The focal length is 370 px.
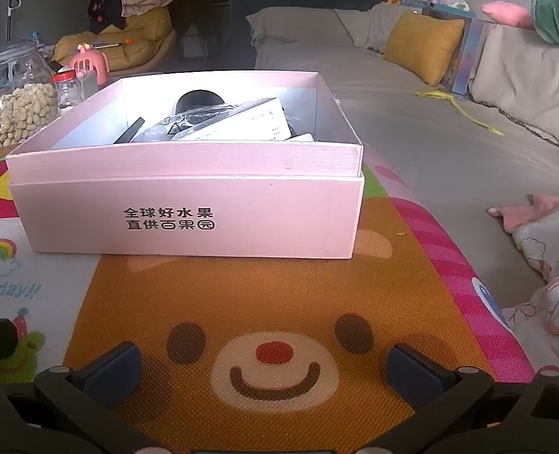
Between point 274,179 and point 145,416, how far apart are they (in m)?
0.12

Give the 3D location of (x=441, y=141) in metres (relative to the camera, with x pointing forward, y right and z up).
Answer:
(0.610, 0.285, 0.155)

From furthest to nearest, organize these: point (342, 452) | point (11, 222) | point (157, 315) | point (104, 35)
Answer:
point (104, 35), point (11, 222), point (157, 315), point (342, 452)

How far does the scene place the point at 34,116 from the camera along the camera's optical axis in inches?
23.99

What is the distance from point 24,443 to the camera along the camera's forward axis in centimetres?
4.6

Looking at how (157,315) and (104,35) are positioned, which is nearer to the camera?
(157,315)

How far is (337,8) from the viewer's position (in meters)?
1.98

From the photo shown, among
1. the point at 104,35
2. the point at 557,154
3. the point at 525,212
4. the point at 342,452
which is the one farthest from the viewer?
the point at 104,35

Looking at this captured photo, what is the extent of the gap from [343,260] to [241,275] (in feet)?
0.19

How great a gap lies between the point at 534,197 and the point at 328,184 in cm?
39.9

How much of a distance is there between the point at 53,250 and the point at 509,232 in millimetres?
436

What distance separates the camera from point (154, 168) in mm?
177

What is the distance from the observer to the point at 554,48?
69.1 centimetres

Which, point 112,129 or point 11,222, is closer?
point 11,222

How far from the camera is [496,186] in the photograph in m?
0.47

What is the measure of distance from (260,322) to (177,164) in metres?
0.09

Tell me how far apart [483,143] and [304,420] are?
65.6cm

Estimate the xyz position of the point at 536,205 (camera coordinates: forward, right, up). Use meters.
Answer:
(0.409, 0.337, 0.035)

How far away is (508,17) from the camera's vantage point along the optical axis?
0.86 m

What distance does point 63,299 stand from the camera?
6.86 inches

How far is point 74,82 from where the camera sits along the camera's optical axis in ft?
2.52

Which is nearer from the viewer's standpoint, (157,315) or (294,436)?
(294,436)

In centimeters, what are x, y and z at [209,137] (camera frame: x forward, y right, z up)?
(20.4, -3.9, 5.1)
